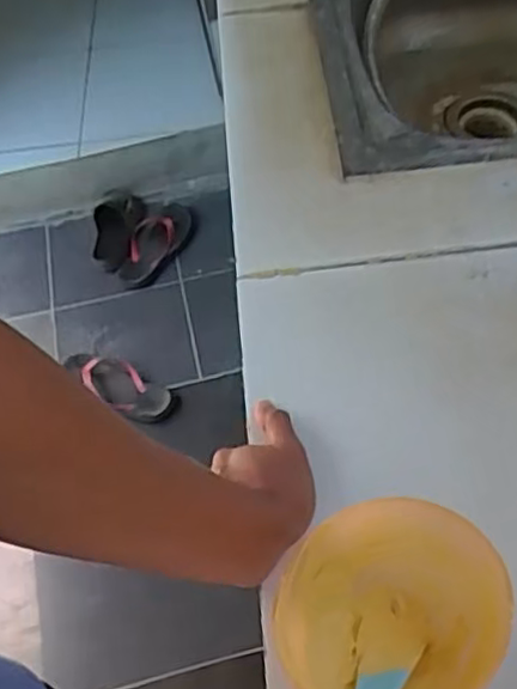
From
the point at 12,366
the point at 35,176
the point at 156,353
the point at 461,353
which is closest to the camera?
the point at 12,366

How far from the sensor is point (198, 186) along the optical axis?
75.69 inches

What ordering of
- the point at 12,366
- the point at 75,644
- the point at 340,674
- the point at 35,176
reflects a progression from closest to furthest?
the point at 12,366 → the point at 340,674 → the point at 75,644 → the point at 35,176

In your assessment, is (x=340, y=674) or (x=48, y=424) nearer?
(x=48, y=424)

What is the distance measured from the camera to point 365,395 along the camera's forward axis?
553 mm

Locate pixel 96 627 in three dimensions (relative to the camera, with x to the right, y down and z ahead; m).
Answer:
(-0.292, 0.520, 1.375)

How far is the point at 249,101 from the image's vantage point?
76.6cm

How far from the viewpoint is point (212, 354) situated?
1.596 m

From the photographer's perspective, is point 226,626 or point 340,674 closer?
point 340,674

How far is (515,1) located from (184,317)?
0.965m

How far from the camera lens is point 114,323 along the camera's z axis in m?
1.719

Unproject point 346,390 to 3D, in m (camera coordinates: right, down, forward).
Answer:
(0.067, 0.036, 0.556)

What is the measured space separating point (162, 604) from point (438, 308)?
1.018 meters

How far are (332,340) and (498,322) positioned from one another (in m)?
0.131

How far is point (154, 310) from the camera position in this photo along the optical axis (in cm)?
171.9

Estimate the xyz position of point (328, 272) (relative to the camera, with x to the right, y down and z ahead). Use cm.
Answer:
(5.9, -5.8, 61.9)

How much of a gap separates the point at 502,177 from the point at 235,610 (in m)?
1.002

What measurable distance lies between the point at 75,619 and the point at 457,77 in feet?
3.630

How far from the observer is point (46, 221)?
1898mm

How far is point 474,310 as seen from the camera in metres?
0.578

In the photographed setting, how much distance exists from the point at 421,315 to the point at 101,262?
4.332ft

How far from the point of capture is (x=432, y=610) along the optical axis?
1.405 feet

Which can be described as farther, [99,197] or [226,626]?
[99,197]
